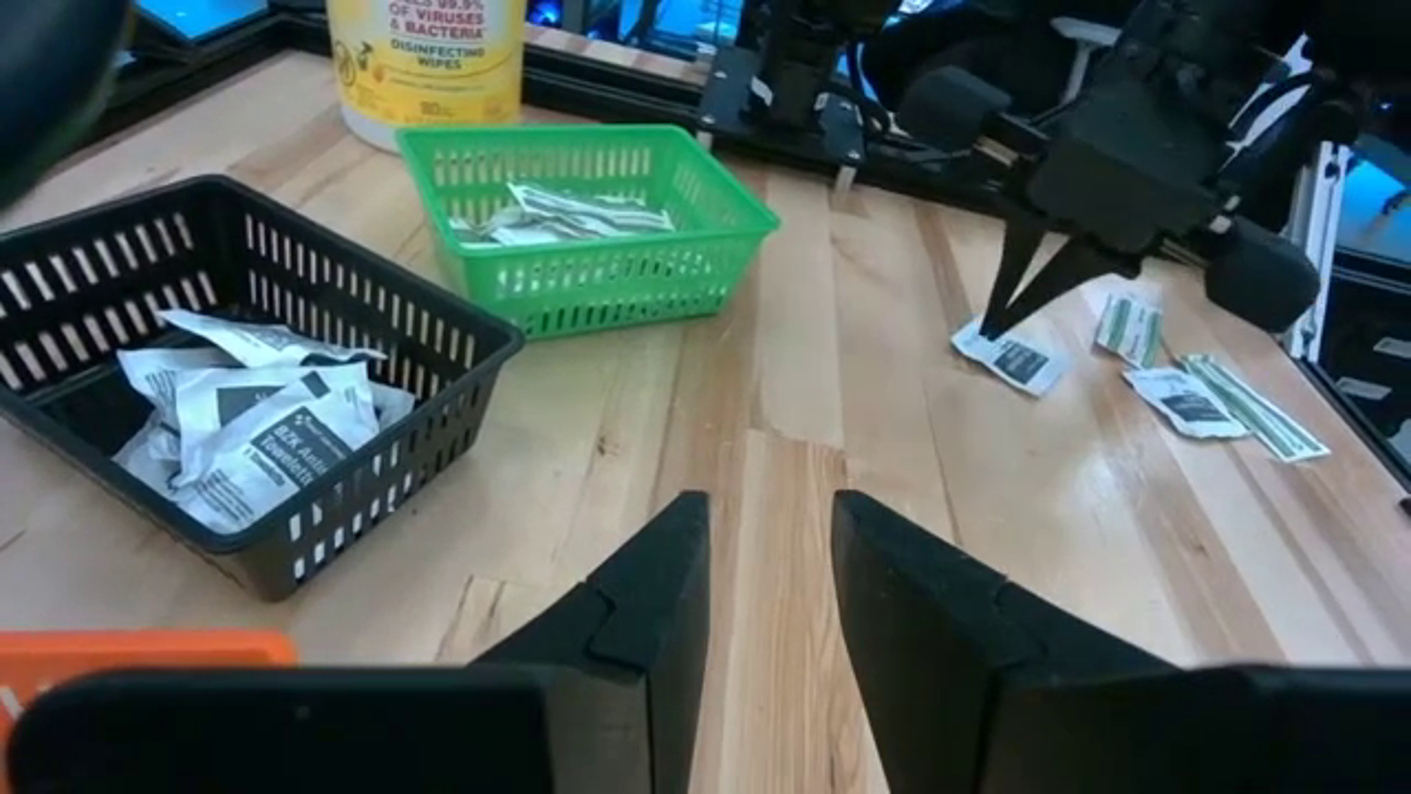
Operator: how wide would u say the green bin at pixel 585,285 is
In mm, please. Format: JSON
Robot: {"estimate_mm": 149}
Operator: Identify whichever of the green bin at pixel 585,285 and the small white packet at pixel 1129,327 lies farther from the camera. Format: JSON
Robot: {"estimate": "small white packet"}
